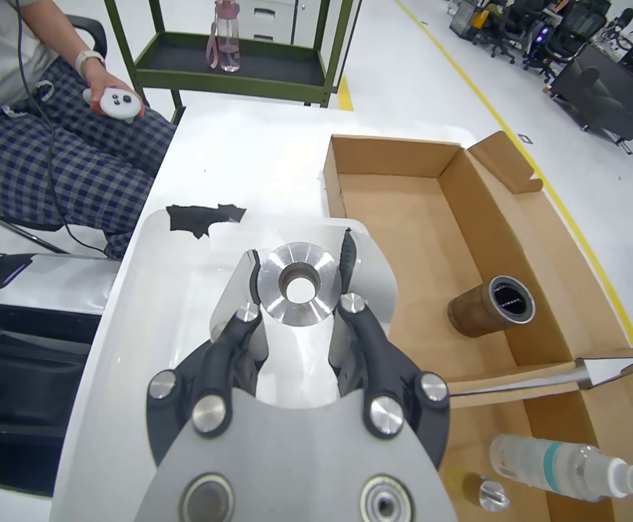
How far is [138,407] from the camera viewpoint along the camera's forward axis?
0.676 ft

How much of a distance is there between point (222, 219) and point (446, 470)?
31.6 cm

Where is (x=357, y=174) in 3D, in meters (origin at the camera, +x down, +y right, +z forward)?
(-0.129, 0.082, 0.385)

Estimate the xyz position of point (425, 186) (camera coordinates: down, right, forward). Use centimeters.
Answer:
(-11.1, 19.8, 38.9)

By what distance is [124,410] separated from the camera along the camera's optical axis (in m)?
0.201

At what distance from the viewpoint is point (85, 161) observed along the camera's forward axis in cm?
39.8

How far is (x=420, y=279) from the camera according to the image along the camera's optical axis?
305 millimetres

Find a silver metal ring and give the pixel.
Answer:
(299, 292)

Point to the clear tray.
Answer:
(149, 232)

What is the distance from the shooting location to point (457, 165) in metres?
0.361

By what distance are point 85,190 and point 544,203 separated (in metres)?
0.855

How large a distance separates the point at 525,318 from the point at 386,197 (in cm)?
23.1

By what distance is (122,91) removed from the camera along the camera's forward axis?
42.5 cm

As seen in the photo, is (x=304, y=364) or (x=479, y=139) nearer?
(x=304, y=364)

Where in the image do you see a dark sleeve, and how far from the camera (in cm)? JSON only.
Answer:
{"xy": [491, 307], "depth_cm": 22.2}

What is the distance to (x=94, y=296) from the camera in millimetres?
458

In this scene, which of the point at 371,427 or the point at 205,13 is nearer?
the point at 371,427

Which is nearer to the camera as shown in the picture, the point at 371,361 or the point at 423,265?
the point at 371,361

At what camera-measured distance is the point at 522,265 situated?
26.2 centimetres

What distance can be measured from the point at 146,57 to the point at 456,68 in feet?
10.031
